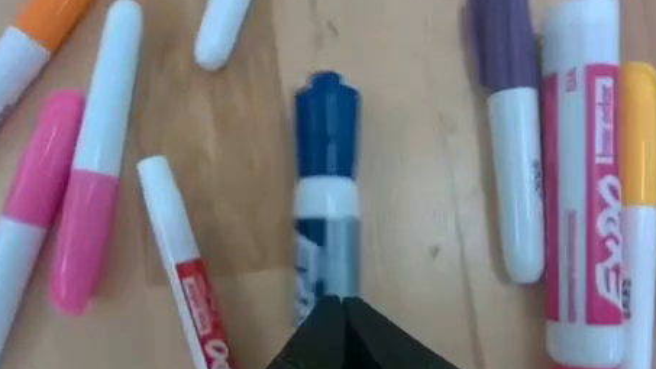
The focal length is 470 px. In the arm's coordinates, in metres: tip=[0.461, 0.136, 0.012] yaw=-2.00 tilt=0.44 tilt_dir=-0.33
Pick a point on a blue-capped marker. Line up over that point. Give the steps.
Blue-capped marker: at (323, 198)
Going straight down, the gripper lands at: (337, 304)
Error right in the picture ≈ -0.005 m
Error up in the picture ≈ 0.027 m
Picture right, in the arm's axes = (cos(yaw), sin(yaw)) = (cos(-2.00), sin(-2.00)) = (-0.416, -0.909)
Picture up, in the arm's axes = (-sin(yaw), cos(yaw)) = (0.909, -0.416)
Move = error right · picture right + error up · picture up = -0.005 · (-0.416, -0.909) + 0.027 · (0.909, -0.416) = (0.027, -0.007) m
New position = tip + move = (0.461, 0.136) + (0.027, -0.007) = (0.488, 0.129) m
Length of the move = √(0.027² + (-0.007)²) = 0.028 m
Lined up before the move (within 0.02 m)? 0.028 ≥ 0.02, so no
